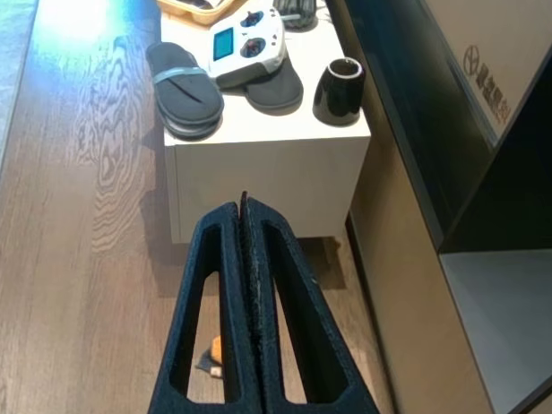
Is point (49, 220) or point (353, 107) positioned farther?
point (49, 220)

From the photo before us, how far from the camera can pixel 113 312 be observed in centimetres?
125.8

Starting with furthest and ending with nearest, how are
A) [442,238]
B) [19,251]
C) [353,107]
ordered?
[19,251], [353,107], [442,238]

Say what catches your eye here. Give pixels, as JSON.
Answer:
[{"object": "cloth", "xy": [214, 357]}]

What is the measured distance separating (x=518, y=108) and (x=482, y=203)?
168 mm

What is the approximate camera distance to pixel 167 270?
1.350 m

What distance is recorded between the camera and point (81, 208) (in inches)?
56.95

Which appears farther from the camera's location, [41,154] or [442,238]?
[41,154]

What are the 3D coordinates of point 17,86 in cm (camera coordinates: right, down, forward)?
(-82.8, -38.7, 174.3)

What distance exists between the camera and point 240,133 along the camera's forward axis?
1.085 m

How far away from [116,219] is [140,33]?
846mm

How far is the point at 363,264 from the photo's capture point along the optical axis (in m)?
1.343

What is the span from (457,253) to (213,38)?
636 mm

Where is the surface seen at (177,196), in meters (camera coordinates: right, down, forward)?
(-0.207, -0.021, 1.160)

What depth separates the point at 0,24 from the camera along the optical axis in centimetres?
196.2

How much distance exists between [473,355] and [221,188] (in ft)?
1.828

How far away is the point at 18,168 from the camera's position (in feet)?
4.965

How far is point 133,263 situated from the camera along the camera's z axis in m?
1.350
